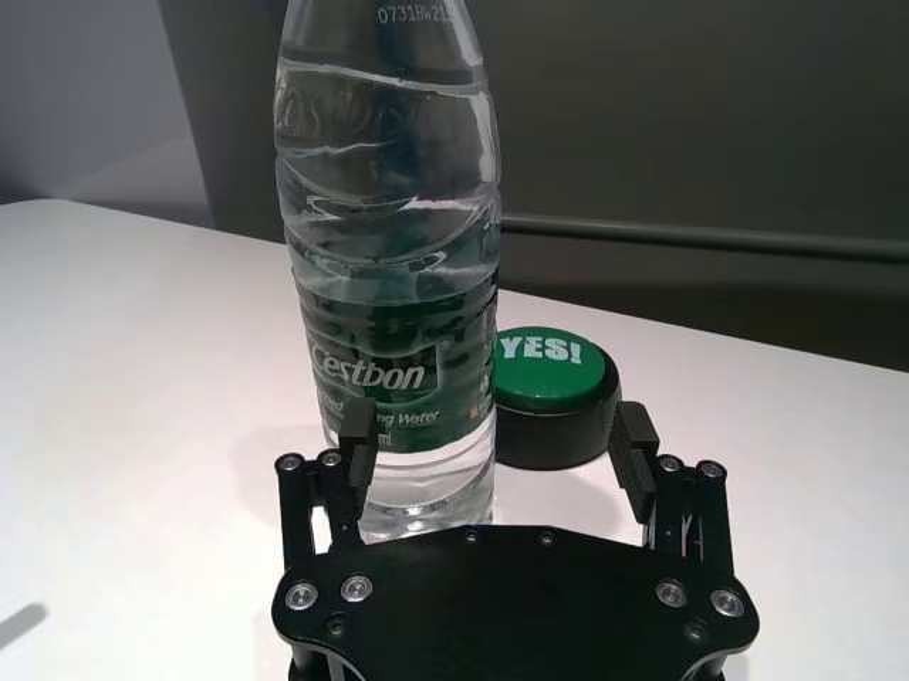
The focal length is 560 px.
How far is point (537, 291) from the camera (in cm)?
91.5
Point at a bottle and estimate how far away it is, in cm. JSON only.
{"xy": [391, 256], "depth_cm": 14.5}
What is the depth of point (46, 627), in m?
0.202
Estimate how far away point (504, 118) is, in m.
0.781
